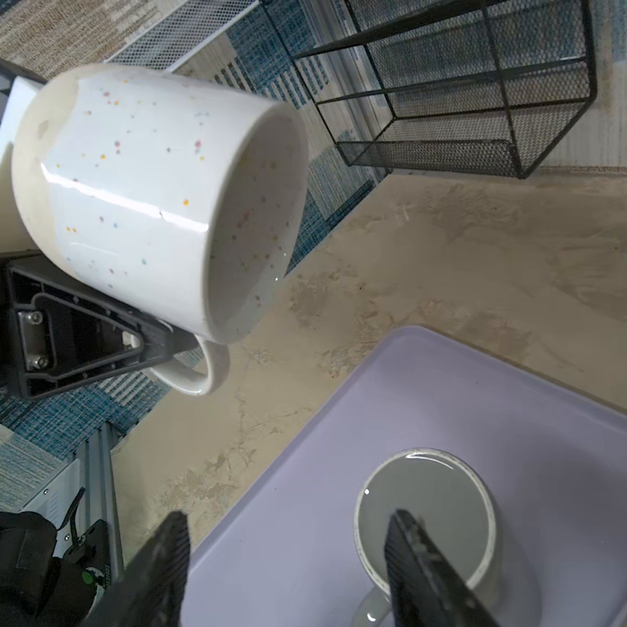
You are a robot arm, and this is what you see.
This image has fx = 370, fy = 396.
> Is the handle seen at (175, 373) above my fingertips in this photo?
Yes.
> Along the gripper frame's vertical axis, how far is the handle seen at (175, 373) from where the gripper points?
You'd move 0.021 meters down.
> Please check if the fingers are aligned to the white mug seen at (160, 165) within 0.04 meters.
no
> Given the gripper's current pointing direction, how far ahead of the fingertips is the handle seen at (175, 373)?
Roughly 0.101 meters ahead of the tips.
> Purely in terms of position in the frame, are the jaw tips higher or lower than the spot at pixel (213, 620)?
The jaw tips are higher in the frame.
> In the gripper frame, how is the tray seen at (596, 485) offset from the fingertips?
It's 0.215 meters right, 0.121 meters down and 0.117 meters forward in the gripper's frame.
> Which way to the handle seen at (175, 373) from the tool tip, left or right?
Left.
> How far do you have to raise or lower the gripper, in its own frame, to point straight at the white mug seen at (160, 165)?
Shift 0.077 meters up.
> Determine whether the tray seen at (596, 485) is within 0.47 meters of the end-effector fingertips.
yes
